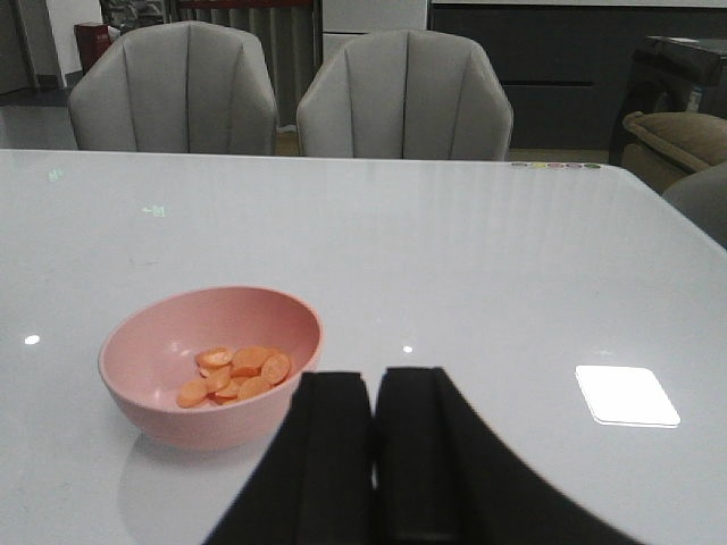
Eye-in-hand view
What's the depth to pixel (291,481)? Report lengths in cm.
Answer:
7.8 centimeters.
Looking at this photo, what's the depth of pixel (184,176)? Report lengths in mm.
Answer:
819 millimeters.
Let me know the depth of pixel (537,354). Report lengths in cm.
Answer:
43.8 centimeters.
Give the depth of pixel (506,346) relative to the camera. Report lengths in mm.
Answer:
447 millimeters.
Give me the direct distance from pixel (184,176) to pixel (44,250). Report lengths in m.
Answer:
0.260 meters.
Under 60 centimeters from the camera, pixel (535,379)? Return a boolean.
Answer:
True
